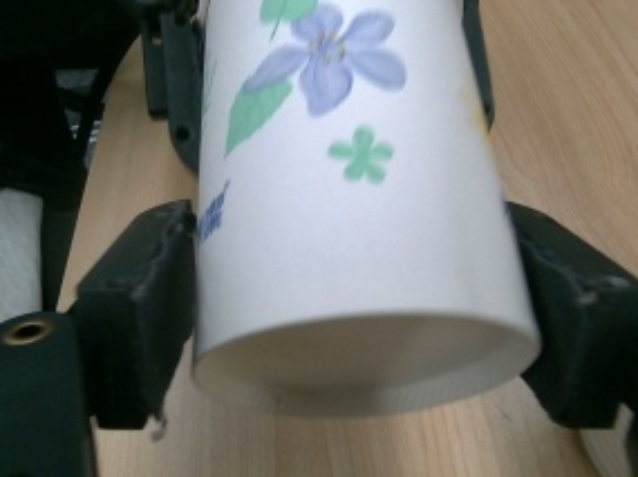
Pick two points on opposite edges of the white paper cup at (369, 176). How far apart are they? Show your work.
True size ~ 5.0 cm
Opposite edges: (200, 176), (495, 176)
Size in the image = 495 - 200 = 295 px
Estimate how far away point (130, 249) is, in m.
0.079
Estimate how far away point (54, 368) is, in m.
0.062
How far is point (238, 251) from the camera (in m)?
0.074
